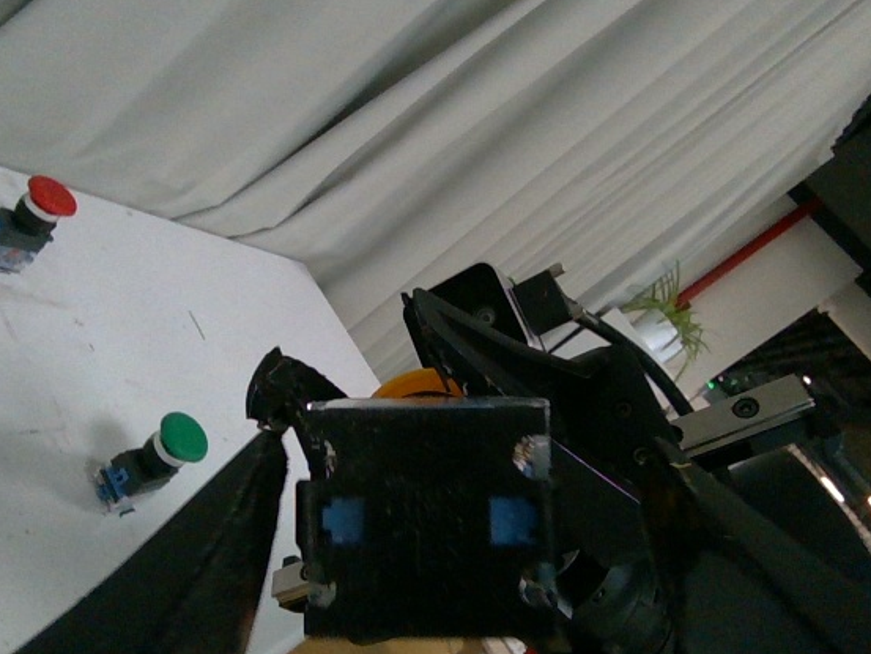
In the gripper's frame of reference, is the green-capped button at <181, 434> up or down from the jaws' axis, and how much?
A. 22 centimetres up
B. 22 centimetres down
B
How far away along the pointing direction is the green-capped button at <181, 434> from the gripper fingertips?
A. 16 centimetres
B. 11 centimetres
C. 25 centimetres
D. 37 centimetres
C
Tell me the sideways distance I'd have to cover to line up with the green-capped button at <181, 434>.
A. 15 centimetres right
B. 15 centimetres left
B
